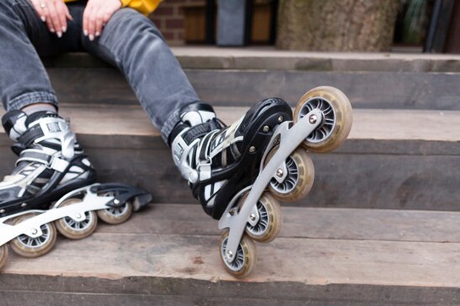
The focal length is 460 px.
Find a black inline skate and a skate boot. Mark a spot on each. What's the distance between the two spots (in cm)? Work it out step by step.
Black inline skate: at (41, 193), depth ≈ 73.8 cm
Skate boot: at (256, 165), depth ≈ 62.1 cm
Gap across the image ≈ 33.2 cm
Depth gap = 73.8 - 62.1 = 11.7 cm
Total distance = √(gap across the image² + depth gap²) = √(33.2² + 11.7²) = 35.2 cm
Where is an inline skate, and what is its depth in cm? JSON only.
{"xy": [45, 227], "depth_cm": 71.1}
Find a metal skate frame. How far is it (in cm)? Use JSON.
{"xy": [264, 178], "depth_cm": 58.6}
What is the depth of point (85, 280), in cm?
67.4
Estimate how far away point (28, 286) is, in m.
0.684
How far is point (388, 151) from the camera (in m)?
0.813
